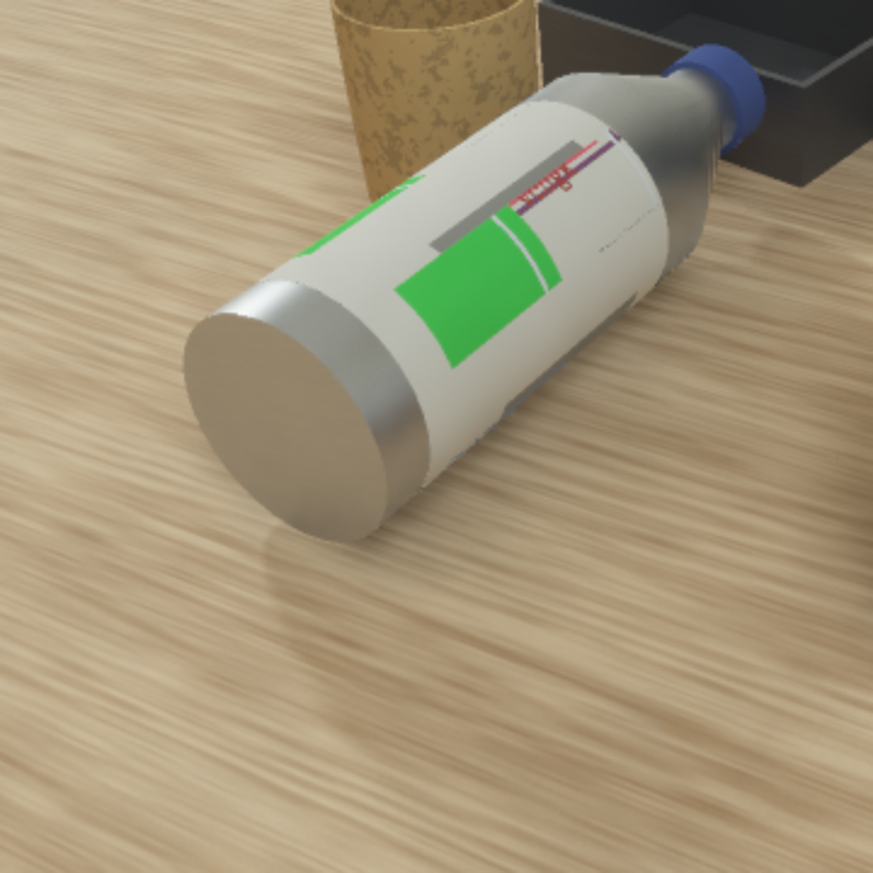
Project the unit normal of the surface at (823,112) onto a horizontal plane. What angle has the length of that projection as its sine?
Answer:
~90°.
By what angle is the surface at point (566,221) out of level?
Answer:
~50°.
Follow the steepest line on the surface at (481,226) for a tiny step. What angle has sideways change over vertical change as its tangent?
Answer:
~62°.
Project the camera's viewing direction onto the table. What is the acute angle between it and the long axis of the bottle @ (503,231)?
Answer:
~43°.
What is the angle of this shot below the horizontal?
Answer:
~37°.
